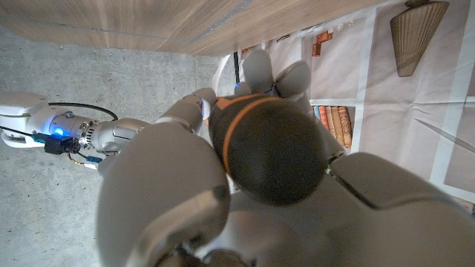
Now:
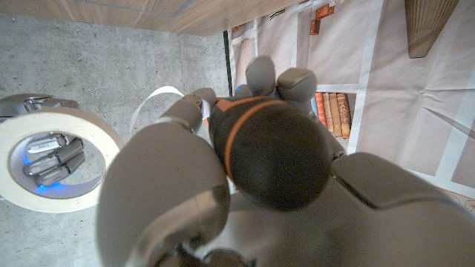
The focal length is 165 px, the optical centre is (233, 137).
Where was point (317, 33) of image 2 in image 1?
[318, 54]
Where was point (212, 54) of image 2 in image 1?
[223, 72]
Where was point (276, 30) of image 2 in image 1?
[282, 51]
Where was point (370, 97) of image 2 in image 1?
[368, 110]
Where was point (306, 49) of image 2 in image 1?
[309, 68]
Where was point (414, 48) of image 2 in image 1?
[402, 68]
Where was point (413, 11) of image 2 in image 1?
[398, 38]
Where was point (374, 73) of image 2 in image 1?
[369, 89]
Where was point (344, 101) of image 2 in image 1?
[345, 114]
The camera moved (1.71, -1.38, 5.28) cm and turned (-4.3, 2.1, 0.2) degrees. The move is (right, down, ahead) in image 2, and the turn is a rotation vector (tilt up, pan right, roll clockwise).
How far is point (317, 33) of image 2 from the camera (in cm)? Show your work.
In image 1: (318, 54)
Lens distortion: small, but non-square pixels can throw off triangulation
Depth by eye ≈ 43.8 cm
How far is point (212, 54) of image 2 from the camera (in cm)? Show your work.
In image 1: (223, 72)
Lens distortion: small, but non-square pixels can throw off triangulation
Depth by eye ≈ 87.6 cm
